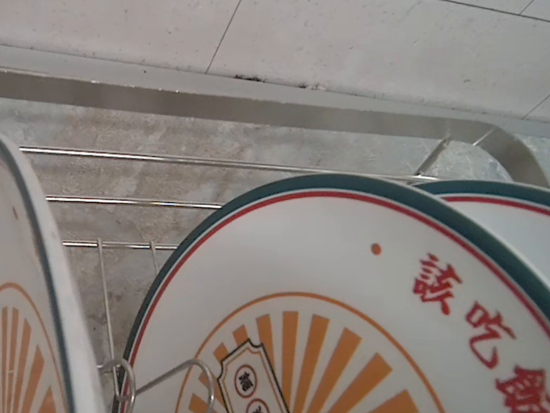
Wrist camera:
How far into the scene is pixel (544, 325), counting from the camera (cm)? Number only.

14.7

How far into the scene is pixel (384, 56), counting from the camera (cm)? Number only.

48.4

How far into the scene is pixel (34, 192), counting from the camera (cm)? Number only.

8.9

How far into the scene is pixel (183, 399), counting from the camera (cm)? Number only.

22.1

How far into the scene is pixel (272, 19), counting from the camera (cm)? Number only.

41.9

